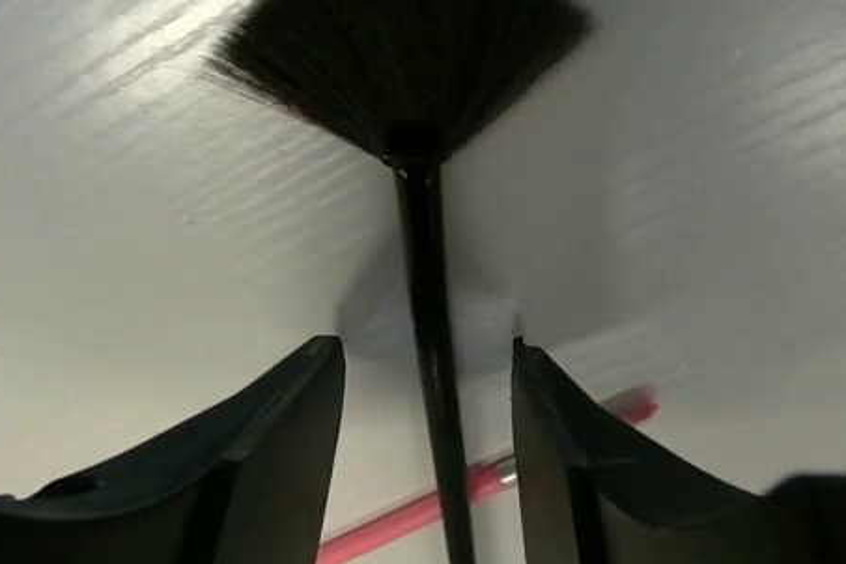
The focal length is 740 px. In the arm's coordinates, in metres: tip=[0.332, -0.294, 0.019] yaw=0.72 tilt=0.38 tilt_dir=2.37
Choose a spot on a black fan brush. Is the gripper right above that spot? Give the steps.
Black fan brush: at (396, 45)
Where the gripper would land: (422, 356)
Error right in the picture ≈ -0.004 m
Error up in the picture ≈ 0.062 m
Picture right, in the arm's axes = (cos(yaw), sin(yaw)) = (cos(0.72), sin(0.72)) = (0.752, 0.659)
Picture up, in the arm's axes = (-sin(yaw), cos(yaw)) = (-0.659, 0.752)
Move = error right × picture right + error up × picture up = -0.004 × (0.752, 0.659) + 0.062 × (-0.659, 0.752) = (-0.044, 0.044) m
Target = tip + move = (0.332, -0.294) + (-0.044, 0.044) = (0.288, -0.250) m
Distance to move = √((-0.044)² + 0.044²) = 0.062 m
Lined up (within 0.02 m)? 0.062 ≥ 0.02, so no
